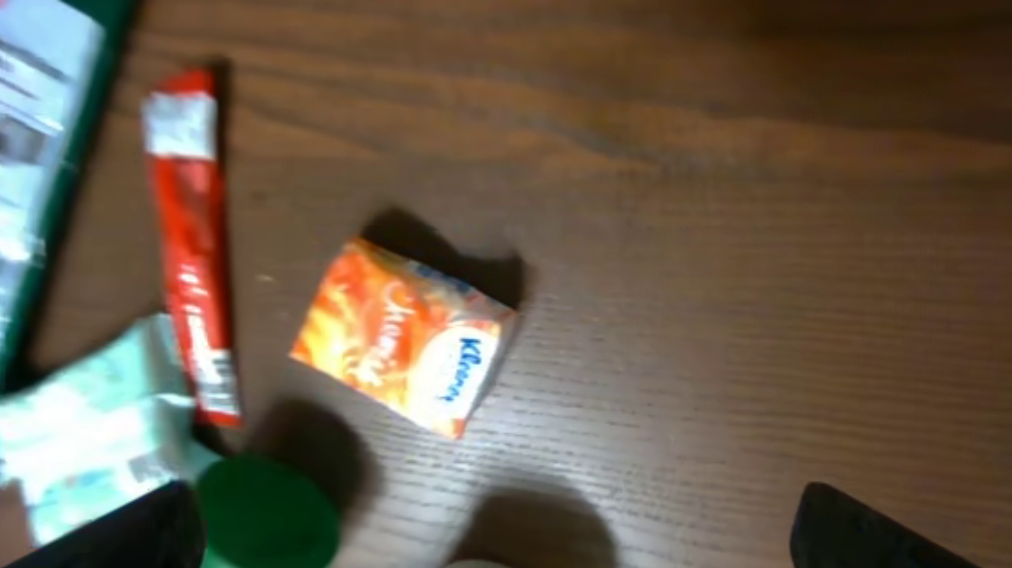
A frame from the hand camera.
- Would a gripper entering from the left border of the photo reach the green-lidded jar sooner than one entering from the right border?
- Yes
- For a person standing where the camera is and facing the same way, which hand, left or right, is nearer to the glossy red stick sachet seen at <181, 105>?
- Left
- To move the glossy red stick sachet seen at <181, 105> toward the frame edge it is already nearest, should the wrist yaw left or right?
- Right
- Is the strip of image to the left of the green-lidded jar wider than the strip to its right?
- No
